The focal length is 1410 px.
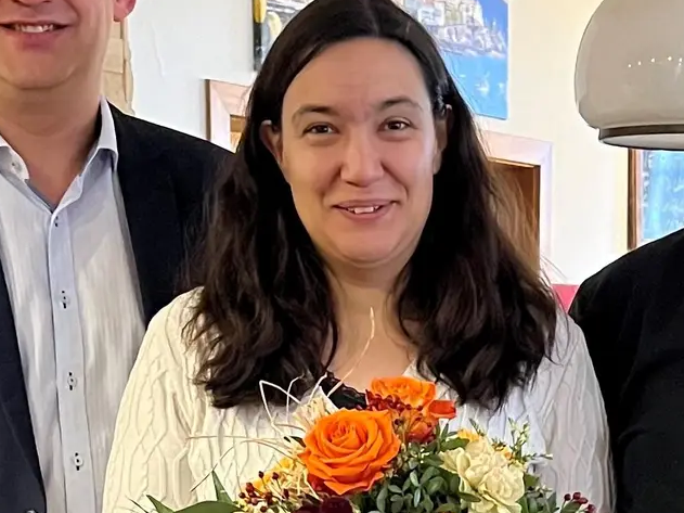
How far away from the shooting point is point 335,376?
5.28 feet

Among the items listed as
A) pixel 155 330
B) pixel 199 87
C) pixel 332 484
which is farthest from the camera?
pixel 199 87

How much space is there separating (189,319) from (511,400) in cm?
37

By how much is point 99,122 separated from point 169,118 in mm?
2638

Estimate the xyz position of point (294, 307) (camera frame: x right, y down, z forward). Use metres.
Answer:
(-0.05, 0.06, 1.65)

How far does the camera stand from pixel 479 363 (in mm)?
1571

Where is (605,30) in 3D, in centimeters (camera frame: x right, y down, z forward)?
(39, -34, 209)

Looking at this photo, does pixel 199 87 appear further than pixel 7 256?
Yes

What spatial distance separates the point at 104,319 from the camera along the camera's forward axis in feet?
5.62

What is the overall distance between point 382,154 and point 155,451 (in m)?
0.40

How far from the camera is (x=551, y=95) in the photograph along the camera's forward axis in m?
6.18

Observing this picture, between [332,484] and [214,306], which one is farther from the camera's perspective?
[214,306]

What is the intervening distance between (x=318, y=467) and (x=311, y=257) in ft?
1.66

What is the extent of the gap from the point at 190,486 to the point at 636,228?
5482 mm

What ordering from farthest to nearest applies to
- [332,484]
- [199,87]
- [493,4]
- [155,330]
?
[493,4] → [199,87] → [155,330] → [332,484]

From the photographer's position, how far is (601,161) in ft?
21.5

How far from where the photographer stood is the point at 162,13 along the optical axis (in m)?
4.40

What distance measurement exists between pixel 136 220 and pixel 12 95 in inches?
8.1

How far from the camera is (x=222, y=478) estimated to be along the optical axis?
1.51m

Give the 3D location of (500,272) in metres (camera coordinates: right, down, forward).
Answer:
(0.19, 0.02, 1.69)

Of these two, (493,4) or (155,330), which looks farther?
(493,4)

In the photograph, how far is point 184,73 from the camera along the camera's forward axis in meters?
4.47

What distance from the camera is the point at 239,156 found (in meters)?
1.70
